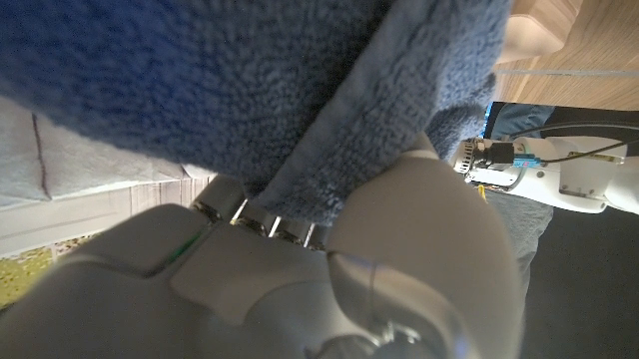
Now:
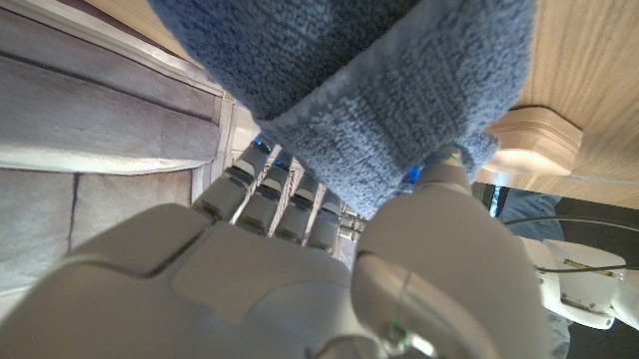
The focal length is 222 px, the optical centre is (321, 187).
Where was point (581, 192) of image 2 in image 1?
[568, 95]
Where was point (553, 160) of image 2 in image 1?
[548, 28]
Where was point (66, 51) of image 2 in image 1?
out of view
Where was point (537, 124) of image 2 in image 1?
out of view
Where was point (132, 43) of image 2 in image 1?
out of view
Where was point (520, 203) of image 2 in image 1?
[507, 126]
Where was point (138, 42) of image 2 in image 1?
out of view
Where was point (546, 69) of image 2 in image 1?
out of view
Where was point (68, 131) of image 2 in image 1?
out of view
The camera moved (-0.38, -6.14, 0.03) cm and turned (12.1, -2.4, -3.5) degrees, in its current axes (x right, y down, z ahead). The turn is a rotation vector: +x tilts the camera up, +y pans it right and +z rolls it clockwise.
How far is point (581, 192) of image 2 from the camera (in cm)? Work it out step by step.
In image 1: (568, 95)
Lens distortion: small, but non-square pixels can throw off triangulation
Estimated depth ≈ 50.2 cm
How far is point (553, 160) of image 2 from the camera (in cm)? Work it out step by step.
In image 1: (548, 28)
Lens distortion: small, but non-square pixels can throw off triangulation
Estimated depth ≈ 25.0 cm
